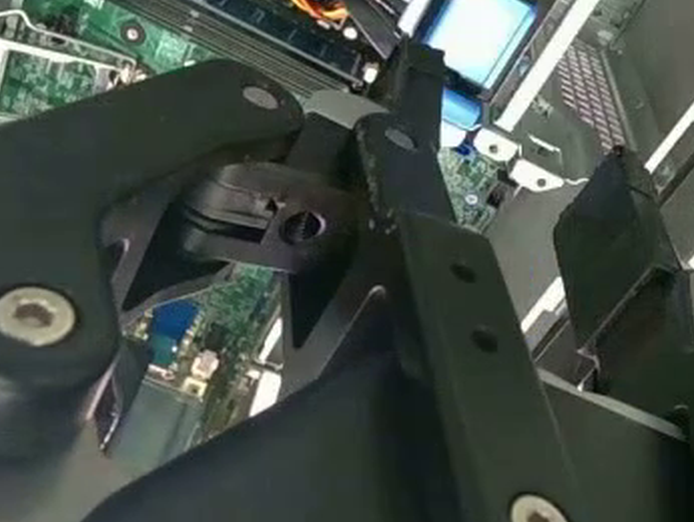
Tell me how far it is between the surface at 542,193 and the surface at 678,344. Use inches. 9.8 in
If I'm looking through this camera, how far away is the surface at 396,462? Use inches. 2.8 in
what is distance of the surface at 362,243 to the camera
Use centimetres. 9.9 cm
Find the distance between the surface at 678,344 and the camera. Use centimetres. 10.6 cm
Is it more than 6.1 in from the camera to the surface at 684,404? nope
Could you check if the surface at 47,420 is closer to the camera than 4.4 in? yep
